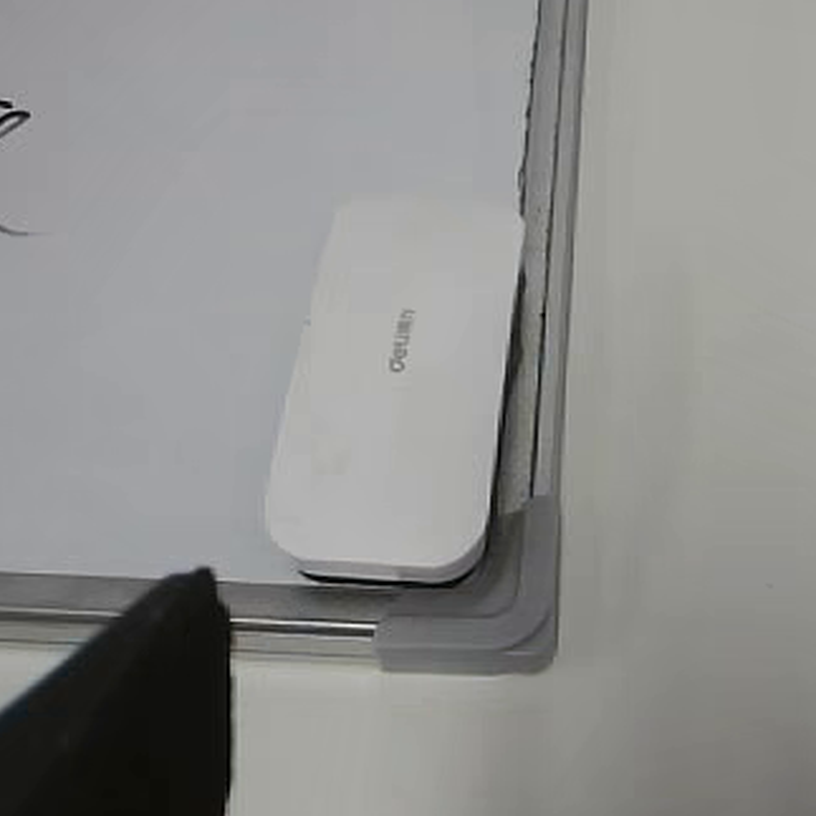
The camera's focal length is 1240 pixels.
**Question:** Turning the camera which way, right or left, would succeed in moving the blackboard at (203,56) toward the centre of the frame? Format: JSON
**Answer:** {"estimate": "left"}

**Question:** If the blackboard at (203,56) is the target, which direction of camera turn would correct the aim, right or left? Format: JSON
**Answer:** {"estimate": "left"}

